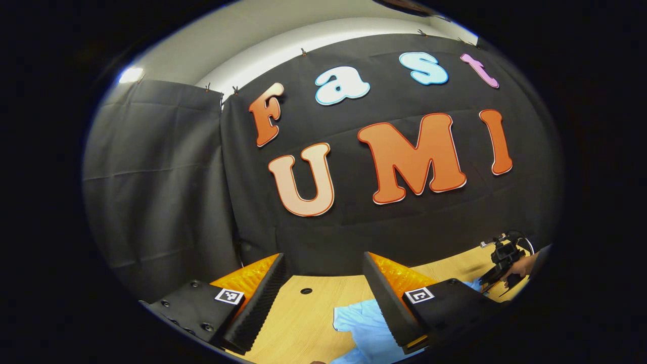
what is distance between point <229, 171> and point <331, 293>
[A] 35.8 inches [B] 20.0 inches
Answer:
A
depth from camera for point <366, 69>
[A] 33.2 inches [B] 52.6 inches [C] 21.0 inches
Answer:
C
what is distance of point <345, 258> to the camera
[A] 24.9 inches [B] 46.7 inches
Answer:
A
What is the distance between the camera and point <229, 171>?
[A] 11.6 inches [B] 19.8 inches [C] 33.8 inches [D] 6.8 inches
Answer:
C
Between point <217, 231> and point <328, 141>, which is further from where the shot was taken?
[A] point <217, 231> [B] point <328, 141>
Answer:
A
For this image, determine the depth of point <331, 293>.
[A] 68.9 inches [B] 20.2 inches [C] 37.3 inches [D] 127.1 inches
Answer:
B
From the camera, how far is point <225, 256>?
[A] 44.9 inches [B] 29.6 inches
Answer:
B
